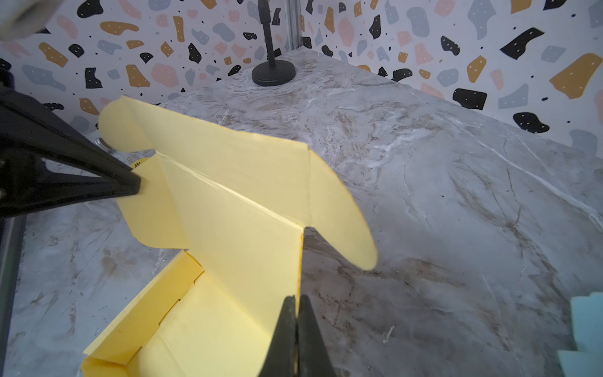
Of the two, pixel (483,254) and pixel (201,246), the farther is pixel (483,254).
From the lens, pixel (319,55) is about 61.6 cm away.
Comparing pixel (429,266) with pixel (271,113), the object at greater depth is pixel (271,113).
